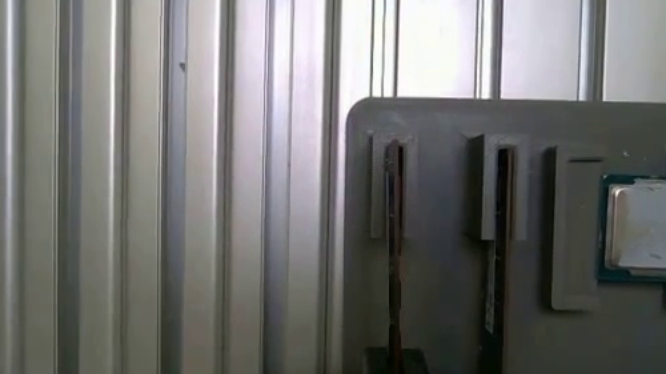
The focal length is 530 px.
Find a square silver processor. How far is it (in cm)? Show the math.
Pixel: (652, 226)
Opposite edges: (650, 272), (655, 179)
Apparent size = √((655 - 650)² + (272 - 179)²) = 93 px
Real size ≈ 3.2 cm
Distance from the camera = focal length × real size / apparent size = 530 × 3.2 / 93 = 18.2 cm
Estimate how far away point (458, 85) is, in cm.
19.7
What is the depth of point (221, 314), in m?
0.20
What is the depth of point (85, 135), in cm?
19.9
